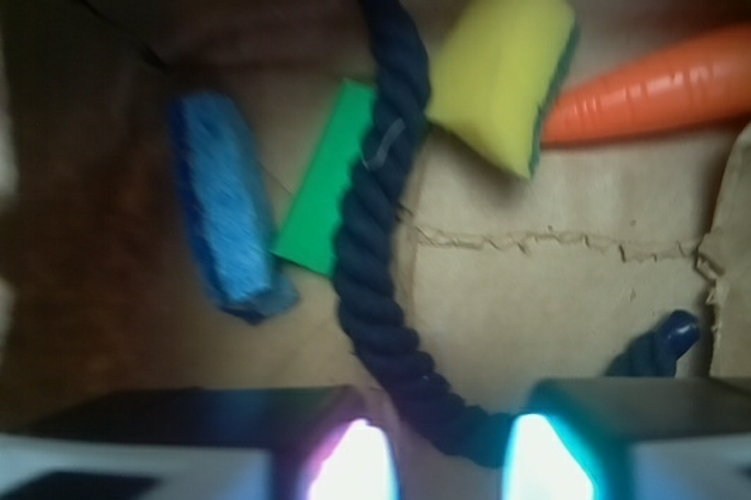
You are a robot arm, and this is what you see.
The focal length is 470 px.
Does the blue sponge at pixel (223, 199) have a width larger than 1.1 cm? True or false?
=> true
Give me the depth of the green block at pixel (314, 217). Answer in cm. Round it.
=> 15 cm
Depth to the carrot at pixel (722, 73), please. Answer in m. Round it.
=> 0.14 m
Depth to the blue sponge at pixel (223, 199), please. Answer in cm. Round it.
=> 14 cm
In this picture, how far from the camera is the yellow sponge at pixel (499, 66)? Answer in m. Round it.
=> 0.13 m
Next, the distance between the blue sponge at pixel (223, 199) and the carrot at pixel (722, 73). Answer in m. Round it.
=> 0.16 m
